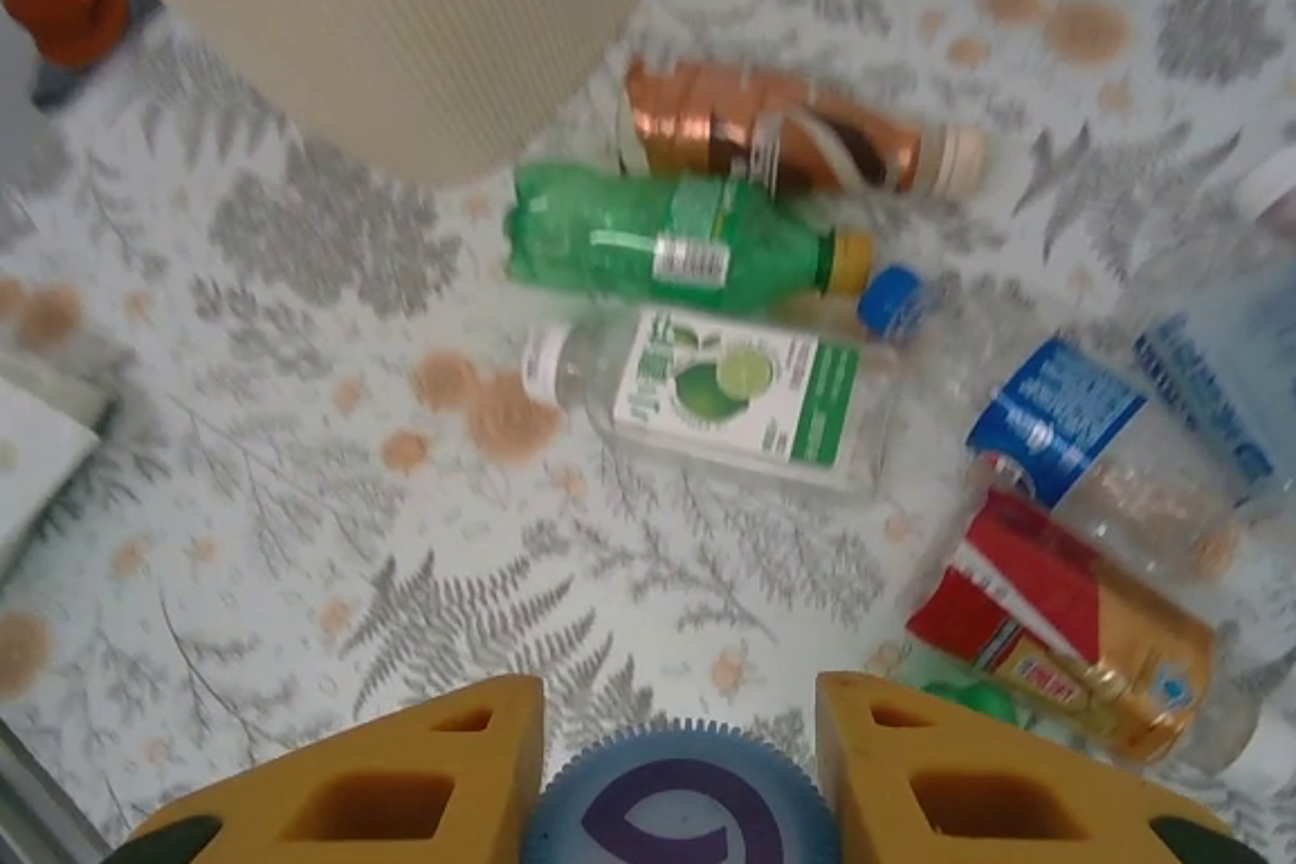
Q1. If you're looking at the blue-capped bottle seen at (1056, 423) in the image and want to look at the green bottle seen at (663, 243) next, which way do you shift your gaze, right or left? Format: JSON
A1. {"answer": "left"}

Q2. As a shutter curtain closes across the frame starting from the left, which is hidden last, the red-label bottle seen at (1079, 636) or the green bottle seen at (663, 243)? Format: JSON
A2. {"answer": "the red-label bottle"}

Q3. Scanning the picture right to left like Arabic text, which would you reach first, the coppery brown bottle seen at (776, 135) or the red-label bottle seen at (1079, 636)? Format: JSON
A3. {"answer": "the red-label bottle"}

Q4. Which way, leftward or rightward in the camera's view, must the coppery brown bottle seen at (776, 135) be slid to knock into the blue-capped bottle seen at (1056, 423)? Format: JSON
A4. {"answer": "rightward"}

